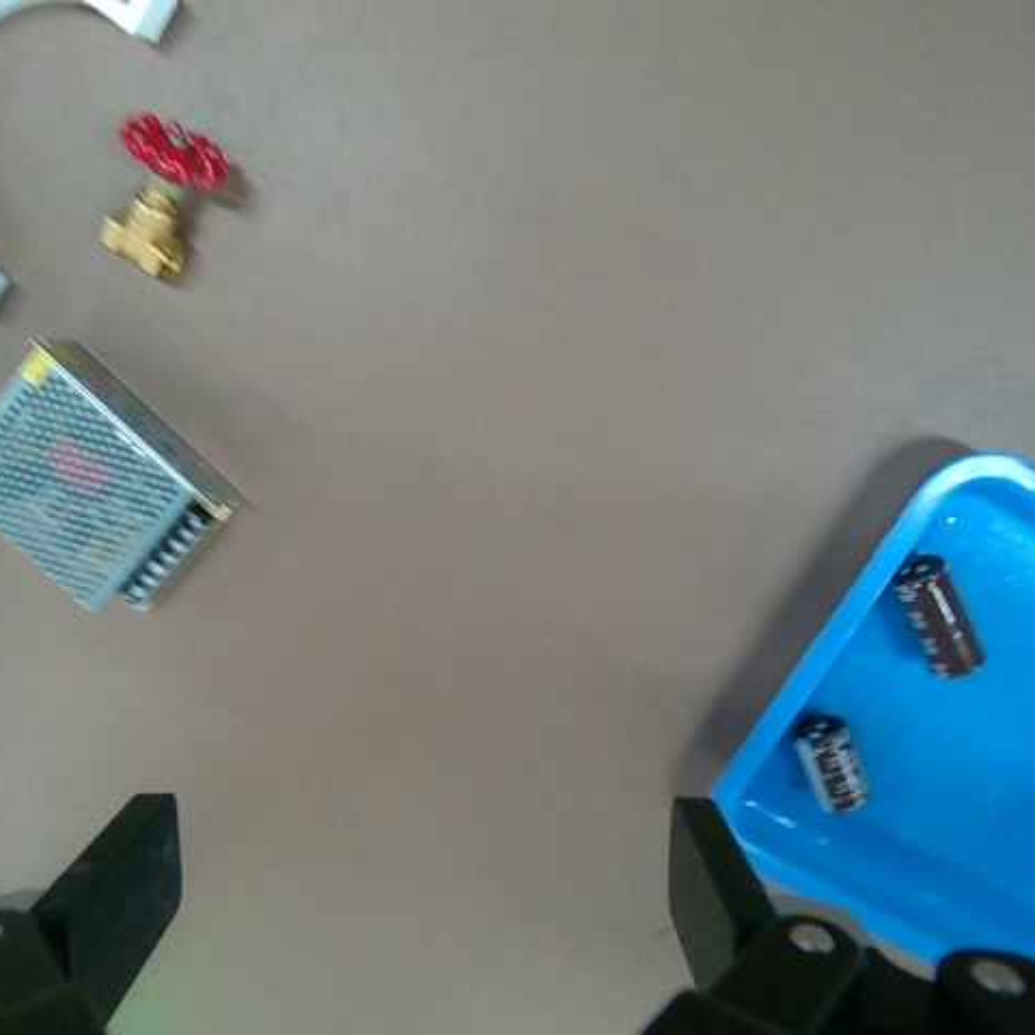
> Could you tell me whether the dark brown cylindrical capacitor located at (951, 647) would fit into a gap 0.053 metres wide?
yes
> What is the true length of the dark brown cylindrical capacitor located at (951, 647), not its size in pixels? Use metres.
0.068 metres
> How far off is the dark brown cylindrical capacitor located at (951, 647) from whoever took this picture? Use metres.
0.436 metres
